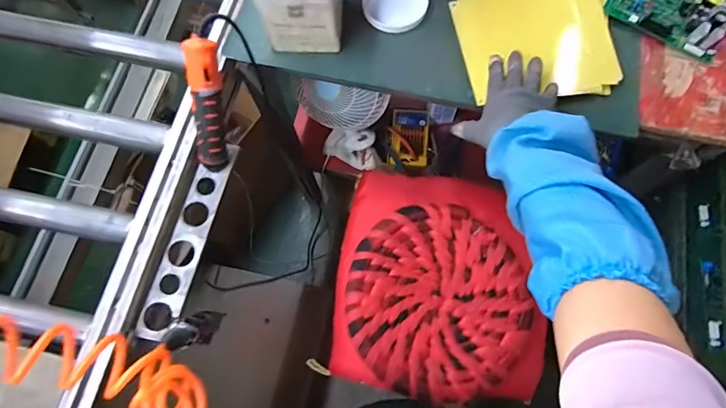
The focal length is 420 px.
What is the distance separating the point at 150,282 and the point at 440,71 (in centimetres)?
51.4

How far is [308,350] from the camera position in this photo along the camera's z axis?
3.704 ft

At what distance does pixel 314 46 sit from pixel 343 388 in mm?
919

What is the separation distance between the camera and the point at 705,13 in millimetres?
619

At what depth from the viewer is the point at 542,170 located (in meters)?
0.40

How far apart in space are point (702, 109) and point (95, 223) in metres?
0.89

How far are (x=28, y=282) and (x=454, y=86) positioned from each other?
2.870 ft

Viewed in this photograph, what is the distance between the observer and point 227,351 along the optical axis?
1.09m

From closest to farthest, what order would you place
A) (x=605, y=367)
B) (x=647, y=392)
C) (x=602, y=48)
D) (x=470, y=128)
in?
1. (x=647, y=392)
2. (x=605, y=367)
3. (x=470, y=128)
4. (x=602, y=48)

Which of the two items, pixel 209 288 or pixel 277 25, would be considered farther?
pixel 209 288

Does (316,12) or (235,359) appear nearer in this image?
(316,12)

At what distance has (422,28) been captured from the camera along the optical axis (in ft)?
2.12

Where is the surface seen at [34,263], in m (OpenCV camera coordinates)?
(-0.637, 0.116, 0.845)

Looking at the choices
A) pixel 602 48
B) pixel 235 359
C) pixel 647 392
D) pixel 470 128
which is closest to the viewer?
pixel 647 392

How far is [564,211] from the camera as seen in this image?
0.35 m

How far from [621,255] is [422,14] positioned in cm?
49.1

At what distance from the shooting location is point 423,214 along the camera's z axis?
71.8 cm

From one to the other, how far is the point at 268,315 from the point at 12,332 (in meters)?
0.73

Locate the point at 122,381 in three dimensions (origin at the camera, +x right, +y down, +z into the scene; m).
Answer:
(-0.230, 0.171, 0.412)

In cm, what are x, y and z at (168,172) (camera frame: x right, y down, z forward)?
(-28.2, -4.5, 62.5)

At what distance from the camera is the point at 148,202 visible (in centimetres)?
61.6

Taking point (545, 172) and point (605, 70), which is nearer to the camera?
point (545, 172)

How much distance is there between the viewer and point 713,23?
0.60m
